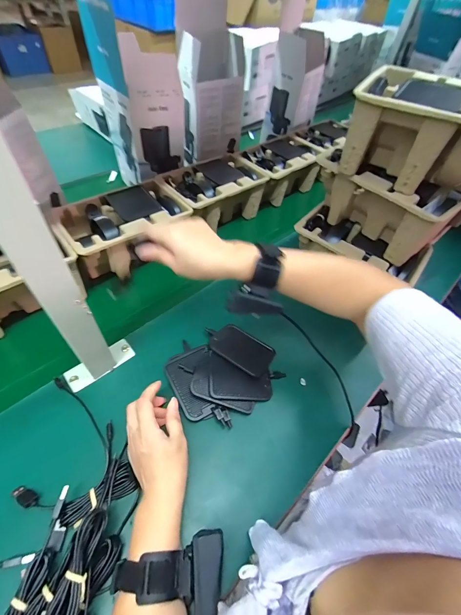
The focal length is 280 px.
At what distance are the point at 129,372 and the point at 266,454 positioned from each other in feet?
0.788

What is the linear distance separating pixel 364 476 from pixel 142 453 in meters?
0.230

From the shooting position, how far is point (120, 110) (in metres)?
0.582

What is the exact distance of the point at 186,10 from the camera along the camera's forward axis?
636 millimetres

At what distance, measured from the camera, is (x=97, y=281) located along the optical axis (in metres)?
0.575

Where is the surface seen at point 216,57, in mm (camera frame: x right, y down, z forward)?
(-38, -654, 735)

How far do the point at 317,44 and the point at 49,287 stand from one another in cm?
102.2

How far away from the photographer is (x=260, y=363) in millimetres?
457

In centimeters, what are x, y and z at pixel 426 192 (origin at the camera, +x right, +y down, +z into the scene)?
(31.4, -18.5, 45.1)

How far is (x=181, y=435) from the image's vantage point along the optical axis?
344 mm

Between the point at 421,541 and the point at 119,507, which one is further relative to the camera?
the point at 119,507

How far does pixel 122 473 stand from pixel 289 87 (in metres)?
1.021

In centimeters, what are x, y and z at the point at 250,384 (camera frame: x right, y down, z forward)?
(3.0, 11.7, 42.9)

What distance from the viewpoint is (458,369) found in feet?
0.702

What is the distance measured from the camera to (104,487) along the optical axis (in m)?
0.327

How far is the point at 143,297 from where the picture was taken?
2.032ft

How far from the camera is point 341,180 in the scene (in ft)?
1.557

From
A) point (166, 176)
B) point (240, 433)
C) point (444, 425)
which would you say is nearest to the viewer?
point (444, 425)

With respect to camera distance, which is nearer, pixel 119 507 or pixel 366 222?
pixel 119 507

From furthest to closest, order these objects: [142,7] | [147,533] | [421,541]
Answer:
[142,7] > [147,533] > [421,541]

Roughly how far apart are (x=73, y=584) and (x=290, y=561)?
0.658ft

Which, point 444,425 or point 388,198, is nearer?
point 444,425

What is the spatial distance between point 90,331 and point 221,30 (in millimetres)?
821
